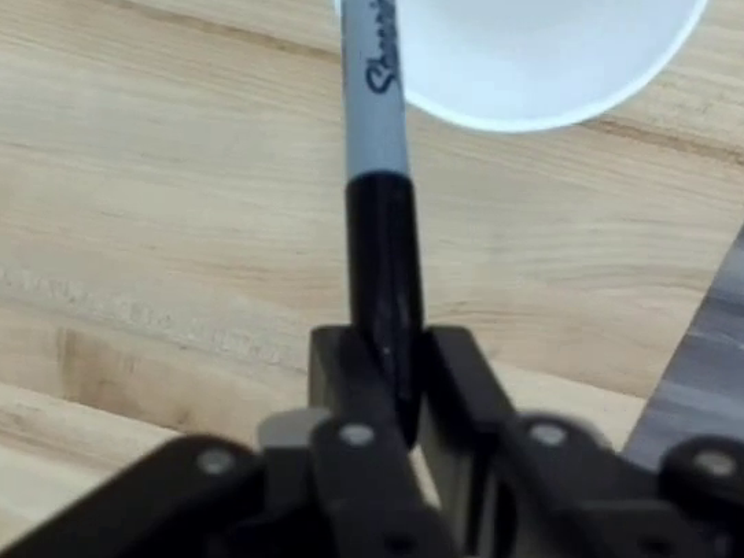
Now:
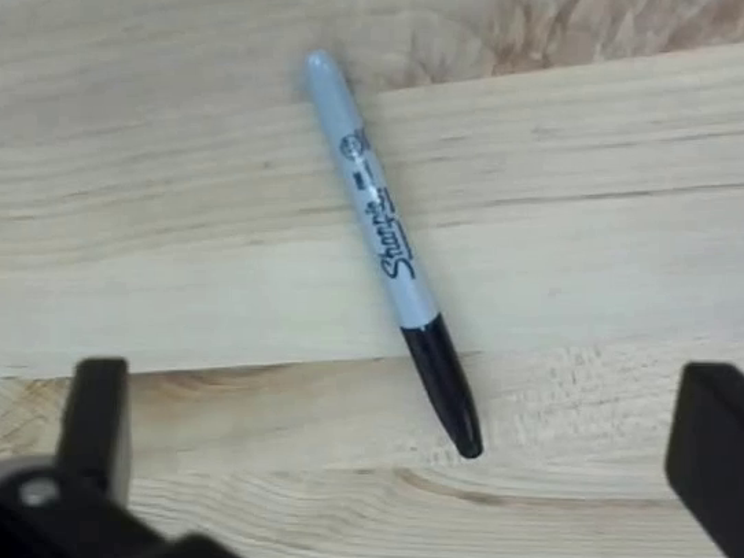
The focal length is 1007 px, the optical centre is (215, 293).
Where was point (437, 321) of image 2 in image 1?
out of view
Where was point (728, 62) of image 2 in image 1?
out of view
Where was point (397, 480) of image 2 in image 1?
out of view
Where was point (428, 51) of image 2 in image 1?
out of view
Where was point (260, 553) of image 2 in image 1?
out of view
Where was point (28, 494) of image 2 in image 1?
on the gripper
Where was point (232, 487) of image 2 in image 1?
out of view
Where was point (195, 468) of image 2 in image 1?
out of view
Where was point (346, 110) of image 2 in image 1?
out of view
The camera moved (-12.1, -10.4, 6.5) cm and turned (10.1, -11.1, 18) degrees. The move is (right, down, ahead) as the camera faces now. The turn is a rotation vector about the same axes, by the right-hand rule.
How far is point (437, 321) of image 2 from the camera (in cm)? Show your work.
Match in image 1: out of view, so can't triangulate
Estimated depth ~ 30.1 cm
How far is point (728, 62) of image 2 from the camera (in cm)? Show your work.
Match in image 1: out of view, so can't triangulate
Estimated depth ~ 26.0 cm
